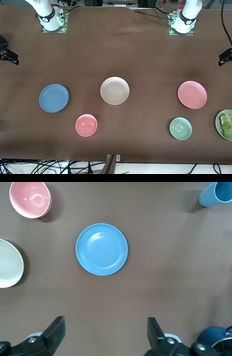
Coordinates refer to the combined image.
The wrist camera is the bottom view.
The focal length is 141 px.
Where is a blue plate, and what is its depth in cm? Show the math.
Position in the image: (101, 249)
Endpoints: (75, 249), (128, 249)
Apparent span = 128 - 75 = 53 px
Physical span ≈ 20.1 cm
Depth = focal length * physical span / apparent span = 141 * 20.1 / 53 = 53.5 cm
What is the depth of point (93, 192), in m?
0.52
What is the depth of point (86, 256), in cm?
55.9
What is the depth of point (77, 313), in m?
0.61
